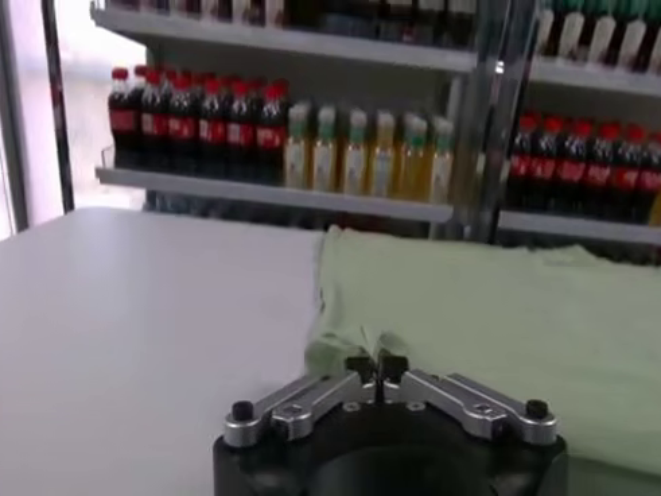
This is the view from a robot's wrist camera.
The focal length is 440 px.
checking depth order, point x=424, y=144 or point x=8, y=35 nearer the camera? Point x=424, y=144, by the look of it.
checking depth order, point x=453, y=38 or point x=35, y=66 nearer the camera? Point x=453, y=38, by the look of it.
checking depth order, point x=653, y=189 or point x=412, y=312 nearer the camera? Point x=412, y=312, by the look of it.
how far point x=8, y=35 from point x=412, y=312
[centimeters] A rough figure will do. Somewhere around 199 centimetres.
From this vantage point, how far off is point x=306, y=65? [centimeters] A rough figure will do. 135 centimetres, roughly.
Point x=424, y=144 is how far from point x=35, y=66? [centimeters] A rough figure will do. The distance is about 155 centimetres.
